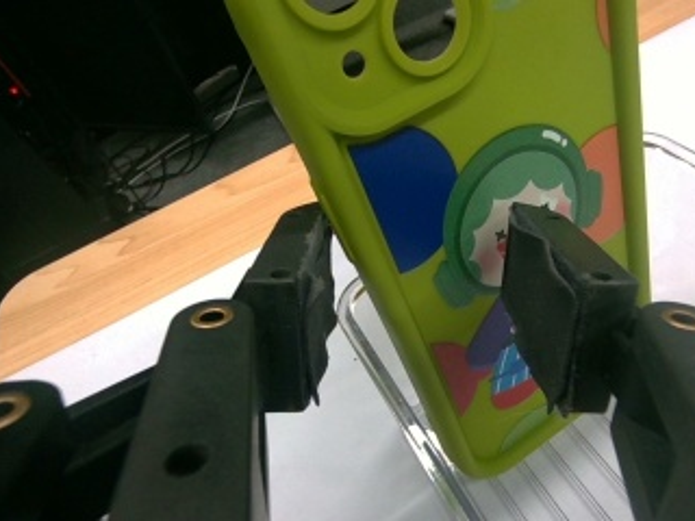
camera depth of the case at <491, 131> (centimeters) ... 9.9
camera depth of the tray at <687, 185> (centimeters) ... 19.6
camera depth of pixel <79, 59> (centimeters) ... 137.4
